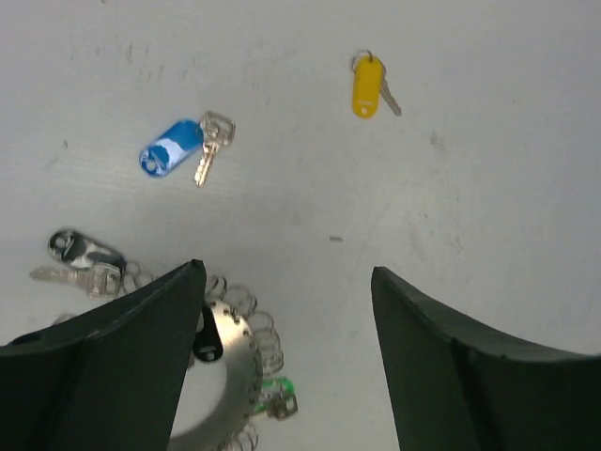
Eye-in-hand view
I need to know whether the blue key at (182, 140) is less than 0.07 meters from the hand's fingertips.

nope

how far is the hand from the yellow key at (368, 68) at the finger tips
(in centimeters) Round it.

22 centimeters

